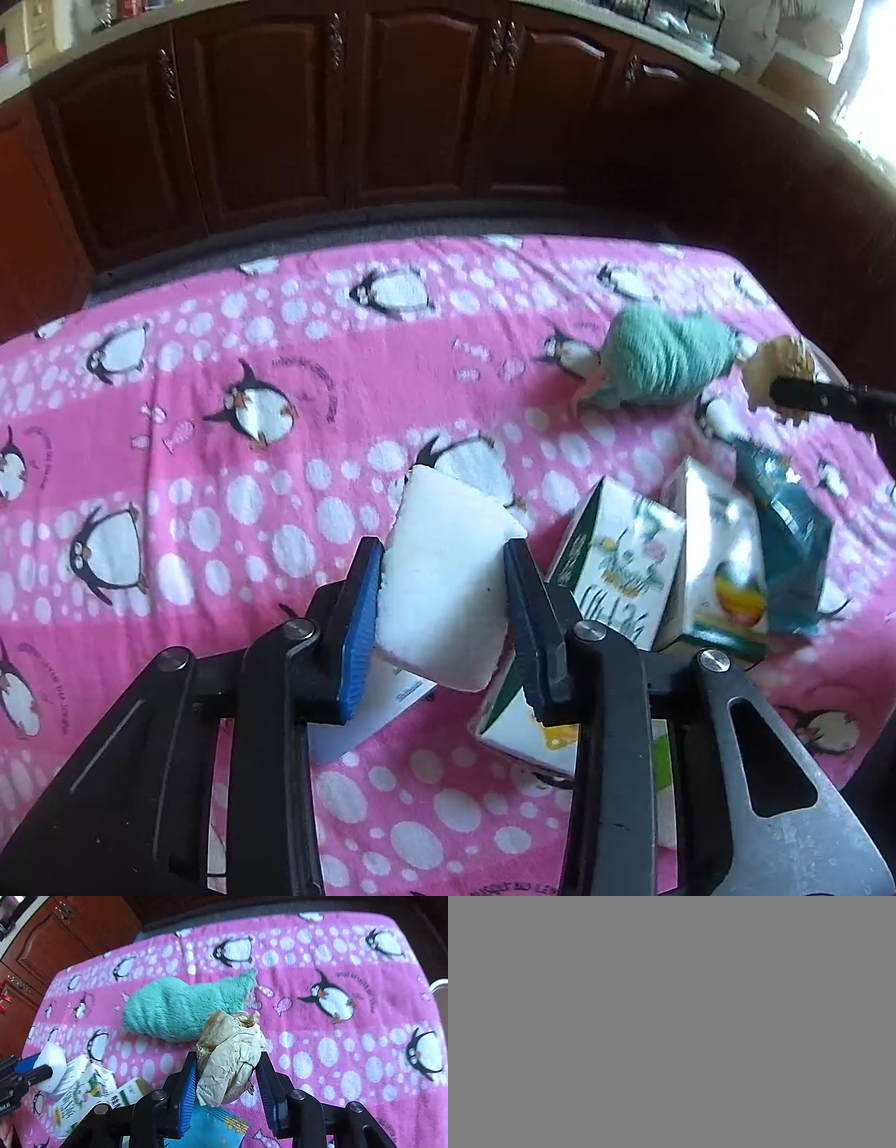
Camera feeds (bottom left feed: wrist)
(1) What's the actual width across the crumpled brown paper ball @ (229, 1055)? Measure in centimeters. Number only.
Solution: 3.6
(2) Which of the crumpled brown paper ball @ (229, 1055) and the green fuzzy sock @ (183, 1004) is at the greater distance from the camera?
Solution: green fuzzy sock
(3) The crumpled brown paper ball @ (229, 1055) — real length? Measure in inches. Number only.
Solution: 2.1
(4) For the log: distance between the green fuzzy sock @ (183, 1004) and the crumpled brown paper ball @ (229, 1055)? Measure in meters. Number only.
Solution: 0.078
